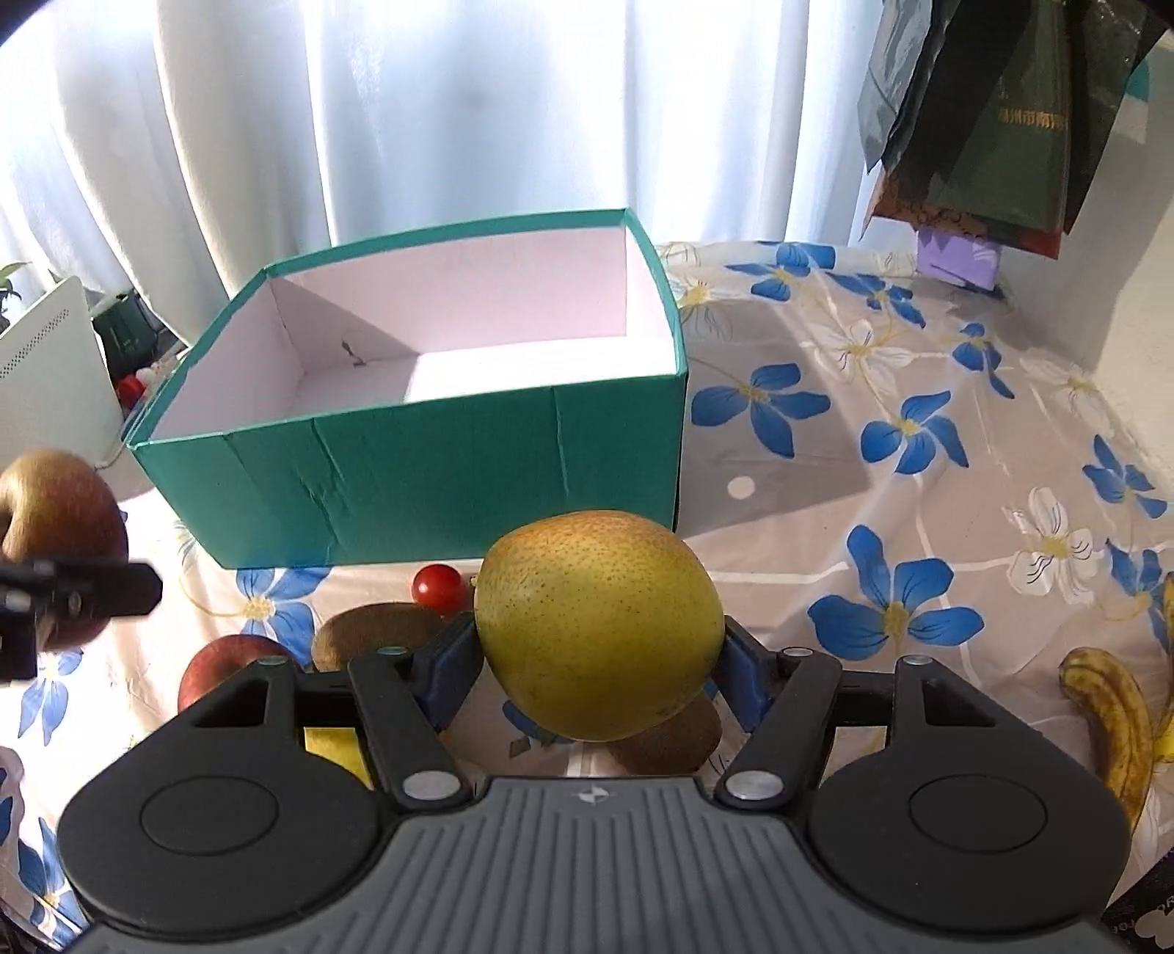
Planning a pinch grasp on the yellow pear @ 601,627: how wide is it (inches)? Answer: 2
